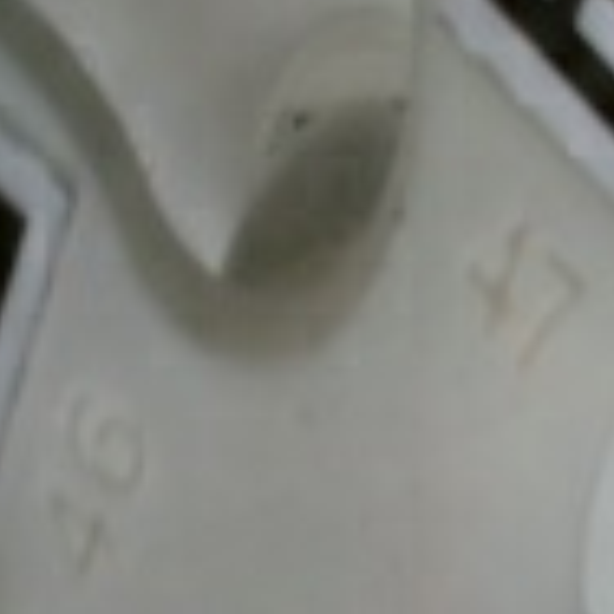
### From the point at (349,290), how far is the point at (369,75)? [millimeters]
Roughly 94 mm

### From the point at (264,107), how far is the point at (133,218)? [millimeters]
Roughly 96 mm

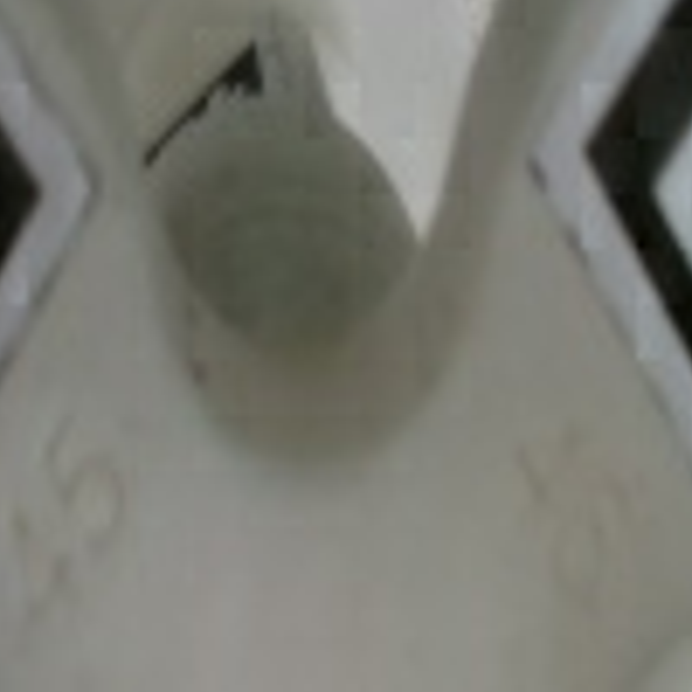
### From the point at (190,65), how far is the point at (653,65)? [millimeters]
Roughly 97 mm

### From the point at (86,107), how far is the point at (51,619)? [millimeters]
Roughly 21 mm

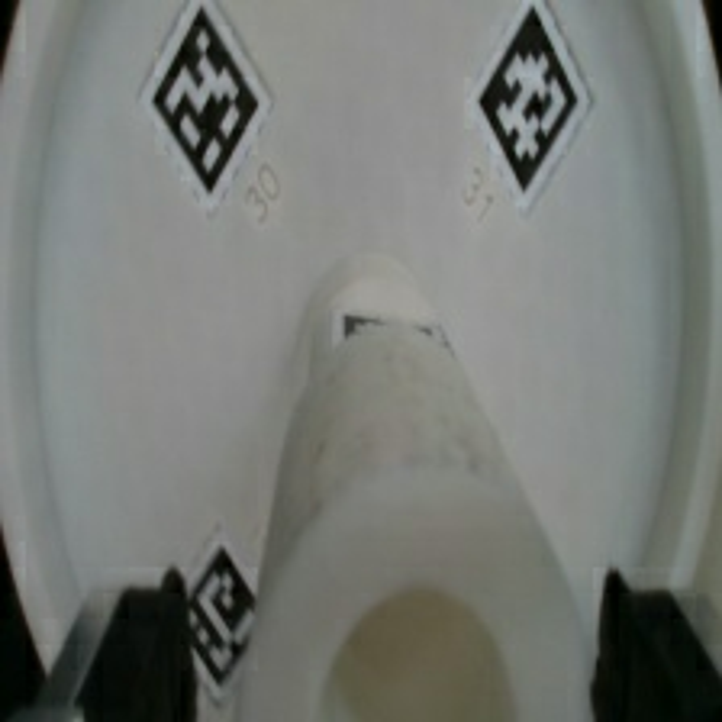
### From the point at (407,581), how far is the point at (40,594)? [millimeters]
Roughly 133 mm

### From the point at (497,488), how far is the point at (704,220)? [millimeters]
Roughly 125 mm

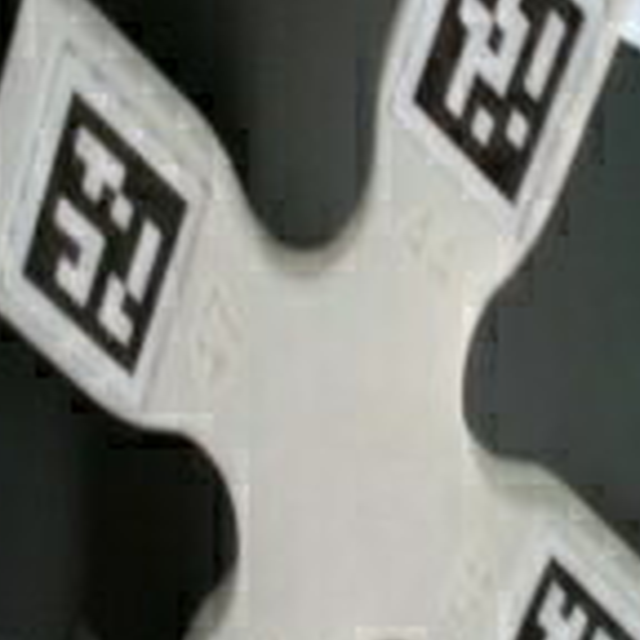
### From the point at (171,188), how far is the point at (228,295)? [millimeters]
Roughly 13 mm

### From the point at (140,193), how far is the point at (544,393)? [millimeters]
Roughly 125 mm

